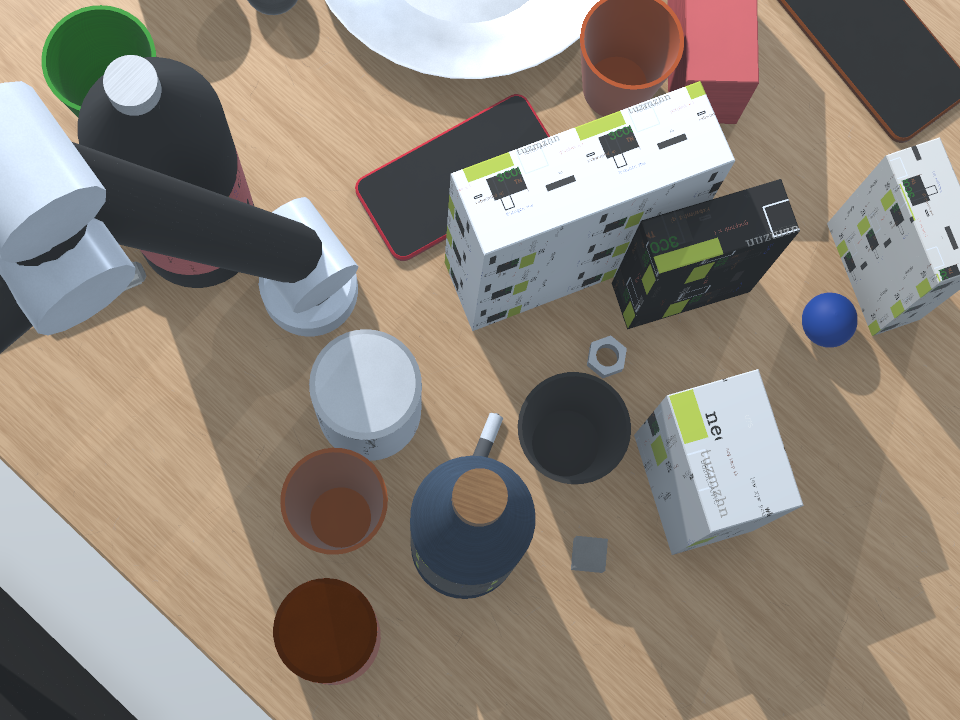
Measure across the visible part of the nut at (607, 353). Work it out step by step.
True size ≈ 3.1 cm
Opposite edges: (603, 377), (610, 336)
Size in the image = √((610 - 603)² + (377 - 336)²) = 42 px
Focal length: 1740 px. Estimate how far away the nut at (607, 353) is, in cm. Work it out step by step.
Depth = focal length × true size / size in the image = 1740 × 3.1 / 42 = 128.4 cm
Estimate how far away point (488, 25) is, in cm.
130.3
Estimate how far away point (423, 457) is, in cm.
124.4
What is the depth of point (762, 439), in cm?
108.6
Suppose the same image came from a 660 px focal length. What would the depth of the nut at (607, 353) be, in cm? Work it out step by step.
Depth = focal length × true size / size in the image = 660 × 3.1 / 42 = 48.7 cm
